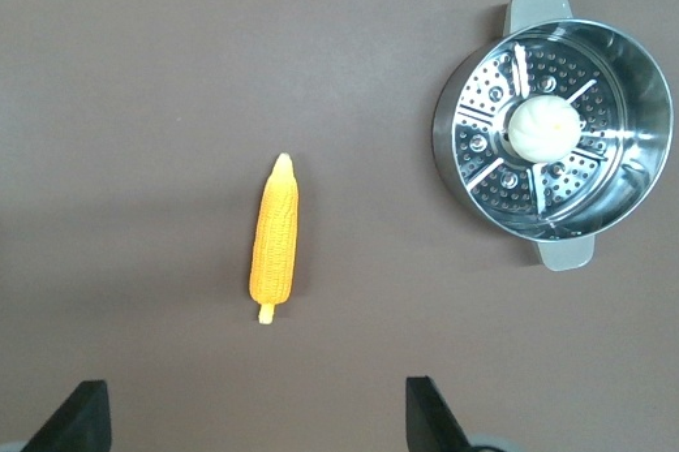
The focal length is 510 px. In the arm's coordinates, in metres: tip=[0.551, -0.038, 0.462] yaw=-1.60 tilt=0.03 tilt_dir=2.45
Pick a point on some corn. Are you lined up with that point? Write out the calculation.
Corn: at (273, 255)
Spot straight below the gripper: (287, 202)
Gap right in the image ≈ -0.018 m
Gap up in the image ≈ -0.063 m
Image right, in the arm's axes = (cos(yaw), sin(yaw)) = (cos(-1.60), sin(-1.60)) = (-0.029, -1.000)
Image up, in the arm's axes = (-sin(yaw), cos(yaw)) = (1.000, -0.029)
Move = gap right × image right + gap up × image up = -0.018 × (-0.029, -1.000) + (-0.063) × (1.000, -0.029) = (-0.062, 0.020) m
New position = tip + move = (0.551, -0.038) + (-0.062, 0.020) = (0.489, -0.018) m
Distance to move = √((-0.062)² + 0.020²) = 0.065 m
Lined up (within 0.02 m)? 0.065 ≥ 0.02, so no
